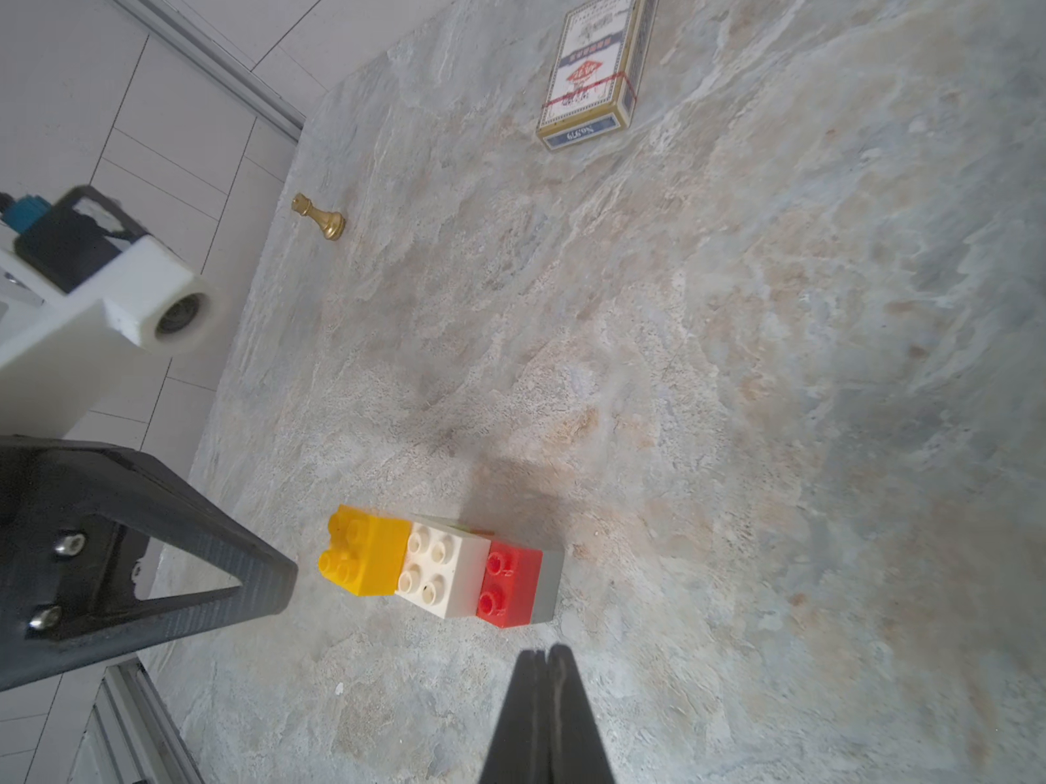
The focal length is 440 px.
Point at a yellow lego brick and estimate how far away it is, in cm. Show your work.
Position in the image: (362, 562)
Endpoints: (330, 545), (402, 563)
Size in pixels = √((402 − 330)² + (563 − 545)²) = 74 px
Physical size ≈ 3.6 cm
Depth = focal length × physical size / size in pixels = 440 × 3.6 / 74 = 21.4 cm
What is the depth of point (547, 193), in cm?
29.7
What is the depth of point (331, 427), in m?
0.390
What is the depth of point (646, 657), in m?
0.188
